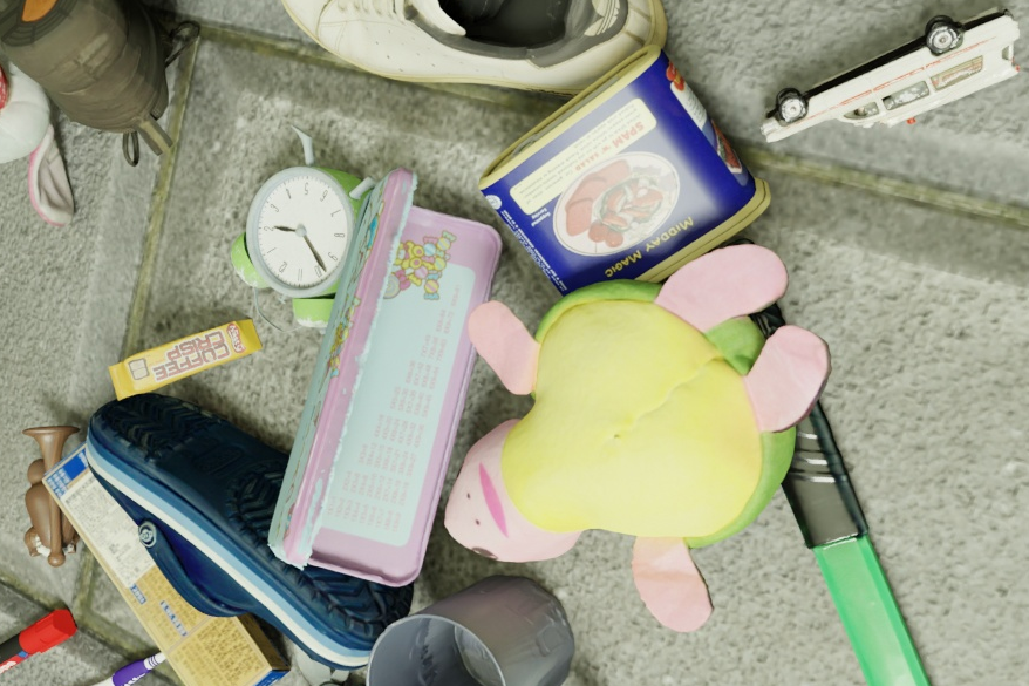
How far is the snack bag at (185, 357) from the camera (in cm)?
70.5
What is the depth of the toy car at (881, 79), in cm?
50.6
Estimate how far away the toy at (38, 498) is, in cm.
79.7
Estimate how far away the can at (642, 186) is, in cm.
54.4
